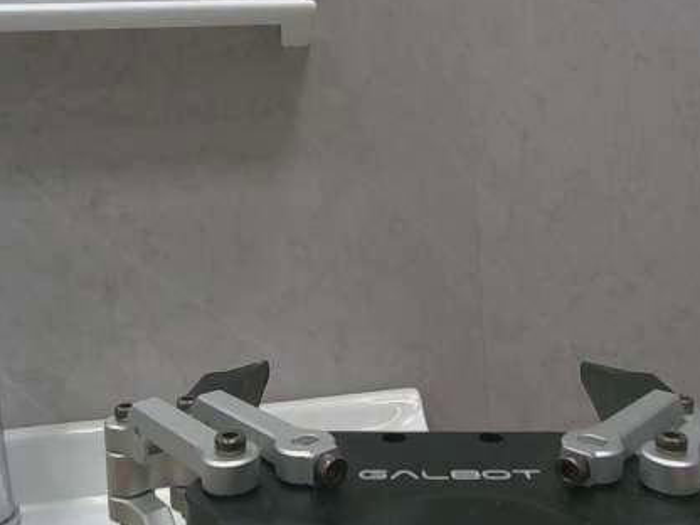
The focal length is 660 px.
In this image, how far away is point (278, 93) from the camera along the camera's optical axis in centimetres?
65.8

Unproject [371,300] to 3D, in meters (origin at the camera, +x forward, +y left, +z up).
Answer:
(0.687, -0.023, -0.039)

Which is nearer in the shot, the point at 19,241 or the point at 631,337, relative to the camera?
the point at 19,241

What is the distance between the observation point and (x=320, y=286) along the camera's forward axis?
0.68 m

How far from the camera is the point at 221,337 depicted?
676 mm

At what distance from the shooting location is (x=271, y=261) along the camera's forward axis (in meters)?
0.67

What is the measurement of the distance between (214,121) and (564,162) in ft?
1.21

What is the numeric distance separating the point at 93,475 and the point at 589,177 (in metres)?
0.59

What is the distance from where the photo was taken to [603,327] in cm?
71.5

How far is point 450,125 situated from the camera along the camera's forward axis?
0.68 m

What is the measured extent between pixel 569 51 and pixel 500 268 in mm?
247

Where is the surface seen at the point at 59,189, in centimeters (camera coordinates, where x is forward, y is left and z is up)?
(64.7, 27.9, 7.2)

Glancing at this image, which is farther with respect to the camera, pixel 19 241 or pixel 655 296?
pixel 655 296

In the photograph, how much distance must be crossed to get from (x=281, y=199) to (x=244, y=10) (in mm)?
194

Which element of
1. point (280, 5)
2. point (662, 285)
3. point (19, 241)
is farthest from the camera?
point (662, 285)

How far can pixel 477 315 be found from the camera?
0.70 metres

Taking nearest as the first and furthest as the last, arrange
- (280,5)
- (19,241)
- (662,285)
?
(280,5) < (19,241) < (662,285)

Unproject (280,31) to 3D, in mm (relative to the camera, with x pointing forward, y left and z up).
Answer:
(650, 70, 233)

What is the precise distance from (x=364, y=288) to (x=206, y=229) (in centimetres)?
17.0

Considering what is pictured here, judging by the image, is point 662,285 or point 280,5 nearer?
point 280,5

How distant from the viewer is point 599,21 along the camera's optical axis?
681 millimetres

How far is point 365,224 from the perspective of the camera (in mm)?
679

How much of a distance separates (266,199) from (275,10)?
0.632ft
